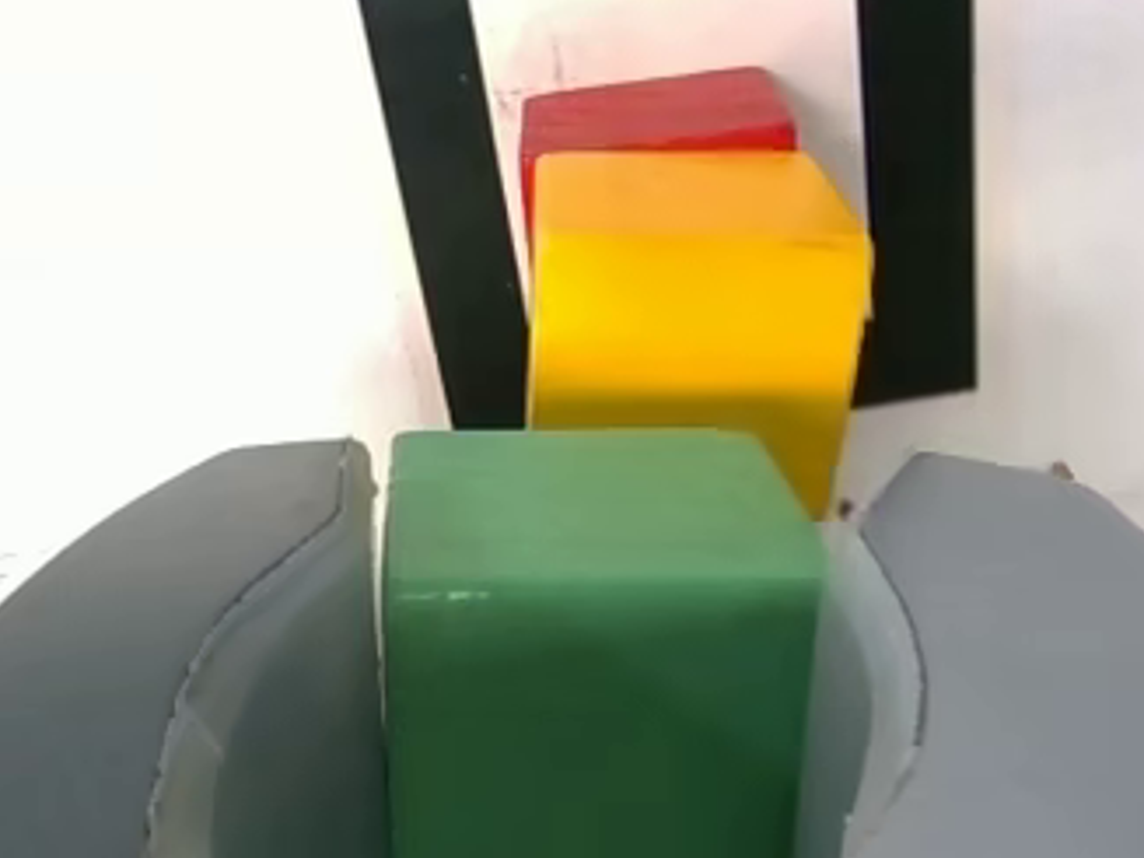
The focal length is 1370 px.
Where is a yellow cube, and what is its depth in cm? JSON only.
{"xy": [704, 278], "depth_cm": 16.2}
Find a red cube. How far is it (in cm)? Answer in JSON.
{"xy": [718, 106], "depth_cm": 20.7}
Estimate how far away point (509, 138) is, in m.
0.236
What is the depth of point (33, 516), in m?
0.285
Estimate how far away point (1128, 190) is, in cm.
23.0
